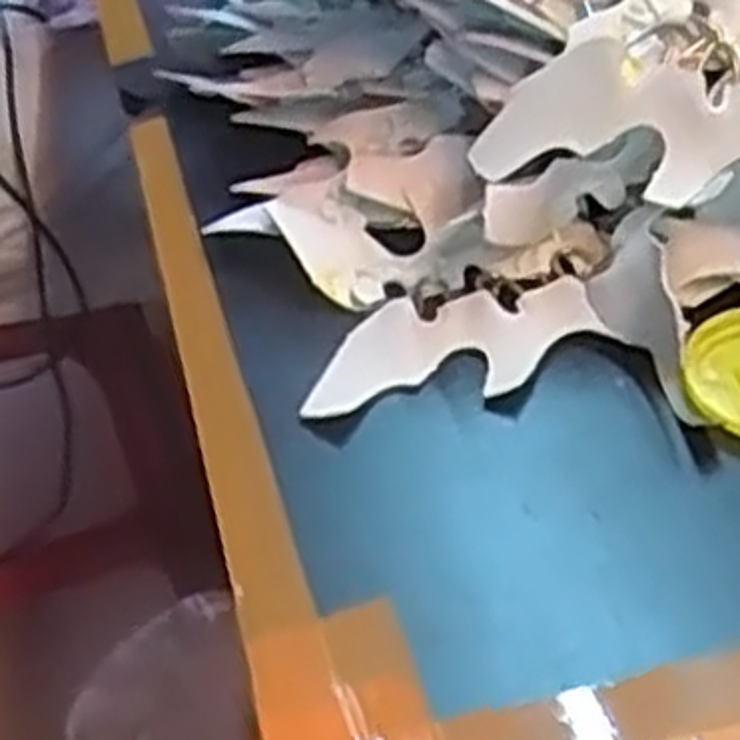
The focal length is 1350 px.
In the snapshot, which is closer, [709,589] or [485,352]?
[709,589]

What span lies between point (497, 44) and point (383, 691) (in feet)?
0.802

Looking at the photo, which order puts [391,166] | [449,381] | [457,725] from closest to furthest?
1. [457,725]
2. [449,381]
3. [391,166]

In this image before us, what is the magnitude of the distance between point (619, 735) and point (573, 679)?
0.88 inches

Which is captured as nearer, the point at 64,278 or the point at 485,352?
the point at 485,352

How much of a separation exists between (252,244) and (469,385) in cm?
11.7

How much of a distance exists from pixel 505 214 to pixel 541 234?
0.109 ft

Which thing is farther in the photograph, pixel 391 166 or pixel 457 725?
pixel 391 166

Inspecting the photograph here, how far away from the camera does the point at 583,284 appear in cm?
51.3

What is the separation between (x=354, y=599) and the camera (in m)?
0.421

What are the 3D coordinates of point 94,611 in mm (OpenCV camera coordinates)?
(-272, 239, 1320)

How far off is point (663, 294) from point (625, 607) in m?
0.121

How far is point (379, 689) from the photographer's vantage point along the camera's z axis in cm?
39.3

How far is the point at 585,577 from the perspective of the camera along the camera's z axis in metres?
0.423

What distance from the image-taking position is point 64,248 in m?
1.053

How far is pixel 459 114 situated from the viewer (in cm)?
56.1

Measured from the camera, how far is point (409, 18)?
584mm

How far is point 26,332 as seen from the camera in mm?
1118

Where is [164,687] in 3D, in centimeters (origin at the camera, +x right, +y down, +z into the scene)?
(-16.4, 25.4, 106.9)

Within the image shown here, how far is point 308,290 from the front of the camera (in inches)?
20.66

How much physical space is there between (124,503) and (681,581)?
945mm

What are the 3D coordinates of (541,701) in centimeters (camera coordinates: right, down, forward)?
(4.9, 9.5, 38.7)

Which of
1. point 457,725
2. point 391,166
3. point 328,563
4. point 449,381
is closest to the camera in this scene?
point 457,725
